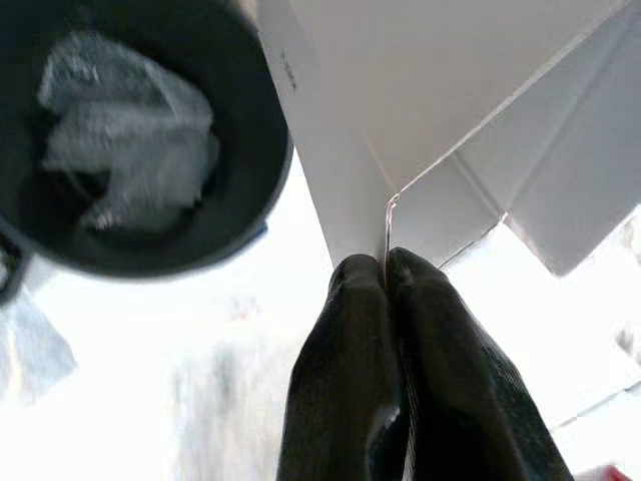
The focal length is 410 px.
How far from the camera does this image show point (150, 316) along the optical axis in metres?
0.668

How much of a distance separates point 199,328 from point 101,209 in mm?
318

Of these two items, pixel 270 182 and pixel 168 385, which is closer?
pixel 270 182

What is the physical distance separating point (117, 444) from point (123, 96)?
0.563 m

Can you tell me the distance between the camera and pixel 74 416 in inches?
25.34

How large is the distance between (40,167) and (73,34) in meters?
0.147

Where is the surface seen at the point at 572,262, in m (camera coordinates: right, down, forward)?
(0.175, 0.018, 0.279)

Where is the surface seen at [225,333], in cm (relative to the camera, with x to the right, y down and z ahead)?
(-16.6, 17.6, 73.5)

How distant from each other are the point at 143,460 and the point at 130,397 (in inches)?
4.91

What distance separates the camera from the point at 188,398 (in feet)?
2.377

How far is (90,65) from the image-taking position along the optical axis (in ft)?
1.488

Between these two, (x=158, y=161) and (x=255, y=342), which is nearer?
(x=158, y=161)

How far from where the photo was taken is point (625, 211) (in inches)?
8.96

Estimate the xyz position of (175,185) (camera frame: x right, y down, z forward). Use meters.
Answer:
(-0.167, -0.058, 0.478)

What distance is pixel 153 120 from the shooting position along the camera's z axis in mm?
475

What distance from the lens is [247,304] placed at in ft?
2.438

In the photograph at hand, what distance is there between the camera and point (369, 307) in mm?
65

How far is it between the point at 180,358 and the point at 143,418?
117mm

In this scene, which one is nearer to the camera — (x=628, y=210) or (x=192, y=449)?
(x=628, y=210)

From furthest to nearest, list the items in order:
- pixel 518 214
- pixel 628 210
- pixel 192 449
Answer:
pixel 192 449, pixel 518 214, pixel 628 210

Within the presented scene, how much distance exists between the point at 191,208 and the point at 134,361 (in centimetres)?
34.9

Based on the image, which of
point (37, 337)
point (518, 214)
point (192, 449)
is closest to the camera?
point (518, 214)

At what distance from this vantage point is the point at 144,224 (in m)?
0.461
